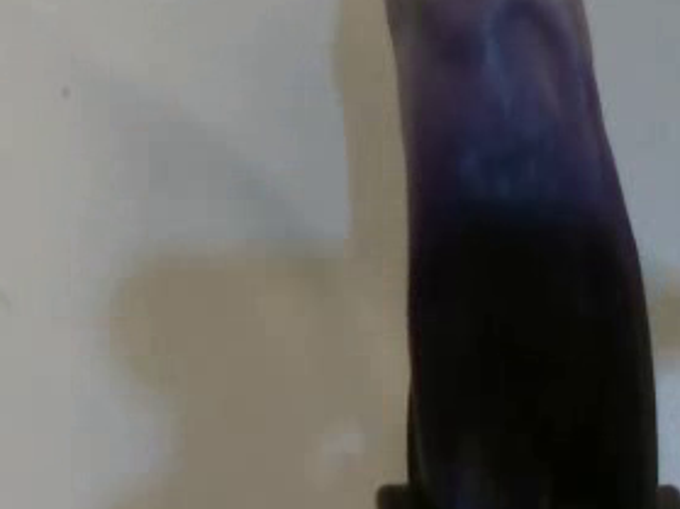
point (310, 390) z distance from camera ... 25.6cm
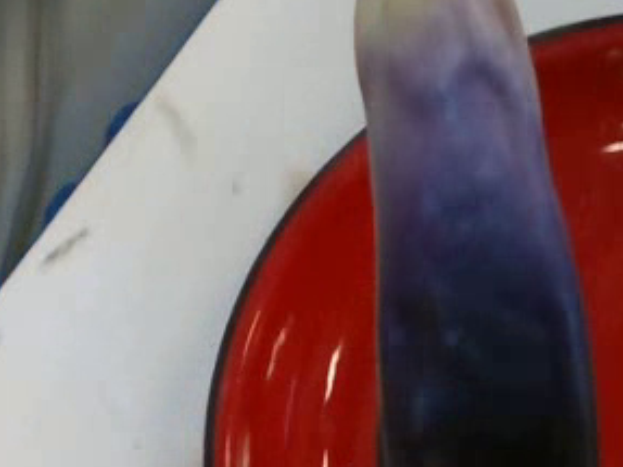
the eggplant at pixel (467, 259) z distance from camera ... 15.7cm
